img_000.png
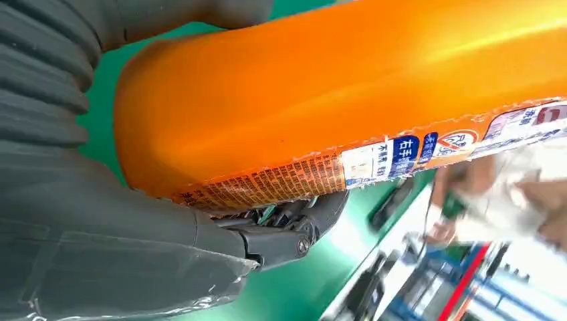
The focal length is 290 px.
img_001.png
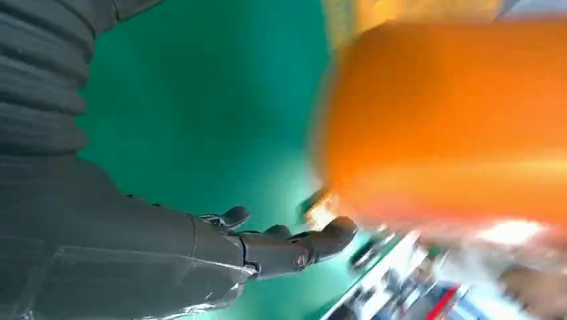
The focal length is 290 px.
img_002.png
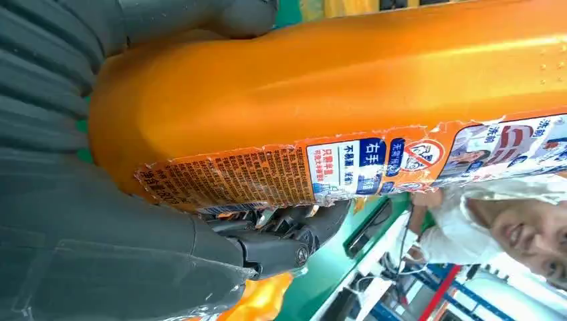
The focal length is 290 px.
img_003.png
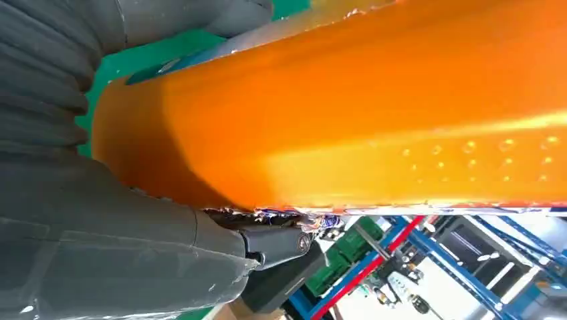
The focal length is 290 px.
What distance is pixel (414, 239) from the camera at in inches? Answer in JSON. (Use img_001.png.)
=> {"answer_in": 31.9}
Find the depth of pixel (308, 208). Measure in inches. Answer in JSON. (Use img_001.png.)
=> {"answer_in": 17.7}
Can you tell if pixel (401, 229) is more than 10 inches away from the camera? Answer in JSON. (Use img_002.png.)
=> {"answer": true}
